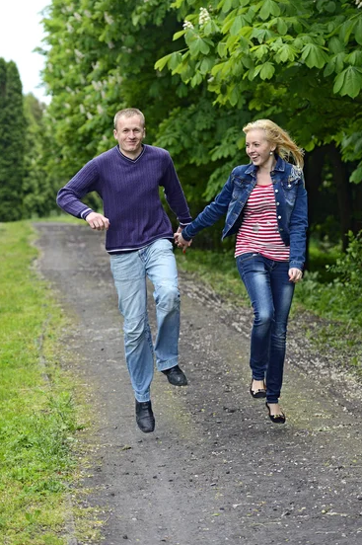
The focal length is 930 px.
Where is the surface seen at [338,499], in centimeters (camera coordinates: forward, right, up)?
(494, 84, -120)

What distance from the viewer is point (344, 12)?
28.0 feet

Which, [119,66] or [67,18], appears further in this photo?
[67,18]

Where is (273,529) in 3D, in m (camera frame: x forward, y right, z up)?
(4.55, 0.45, -1.26)

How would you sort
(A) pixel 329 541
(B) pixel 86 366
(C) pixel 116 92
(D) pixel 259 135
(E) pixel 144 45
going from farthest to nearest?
(C) pixel 116 92 > (E) pixel 144 45 > (B) pixel 86 366 > (D) pixel 259 135 > (A) pixel 329 541

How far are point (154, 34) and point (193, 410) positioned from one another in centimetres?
864

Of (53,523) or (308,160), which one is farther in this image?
(308,160)

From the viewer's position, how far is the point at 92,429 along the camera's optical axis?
647 centimetres

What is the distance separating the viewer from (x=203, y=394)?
24.6 feet

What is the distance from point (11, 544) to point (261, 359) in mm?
2498

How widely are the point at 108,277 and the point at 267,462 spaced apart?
11.6 meters

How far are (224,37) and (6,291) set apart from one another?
23.5ft

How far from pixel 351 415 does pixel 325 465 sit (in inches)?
51.2

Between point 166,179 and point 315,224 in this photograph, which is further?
point 315,224

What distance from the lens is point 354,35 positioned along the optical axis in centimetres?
789

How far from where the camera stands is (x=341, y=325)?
34.8ft

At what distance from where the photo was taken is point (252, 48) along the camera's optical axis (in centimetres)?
788

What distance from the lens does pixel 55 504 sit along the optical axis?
4911mm

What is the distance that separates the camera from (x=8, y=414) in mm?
6777

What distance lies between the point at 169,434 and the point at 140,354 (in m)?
0.58

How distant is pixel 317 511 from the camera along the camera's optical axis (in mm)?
4765

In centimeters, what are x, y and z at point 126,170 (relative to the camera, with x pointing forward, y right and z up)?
(612, -36, 67)

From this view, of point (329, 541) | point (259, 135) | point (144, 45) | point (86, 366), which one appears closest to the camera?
point (329, 541)
